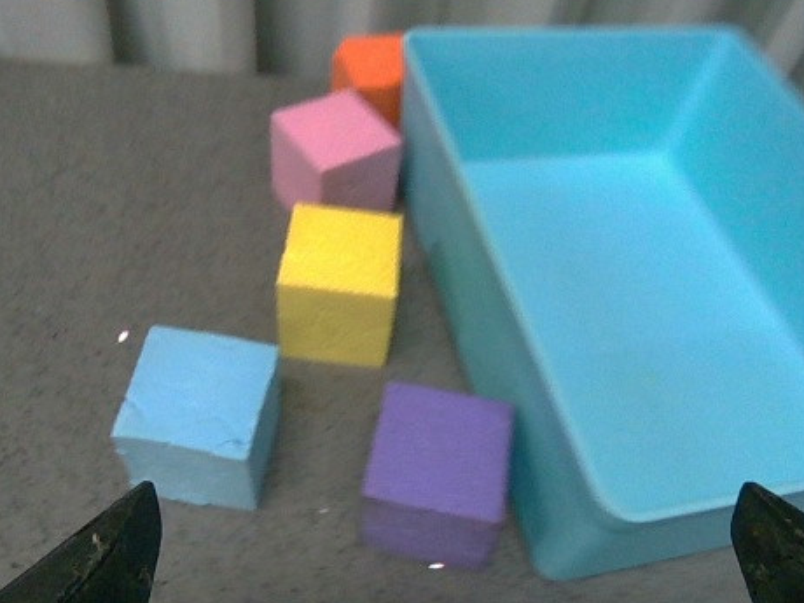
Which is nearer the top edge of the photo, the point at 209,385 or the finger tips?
the point at 209,385

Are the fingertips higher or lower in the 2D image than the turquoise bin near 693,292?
lower

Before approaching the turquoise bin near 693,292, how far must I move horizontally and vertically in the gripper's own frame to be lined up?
right 198 mm, down 128 mm

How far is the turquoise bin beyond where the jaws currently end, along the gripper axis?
roughly 337 mm

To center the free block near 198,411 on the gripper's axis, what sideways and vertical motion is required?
left 85 mm, down 104 mm

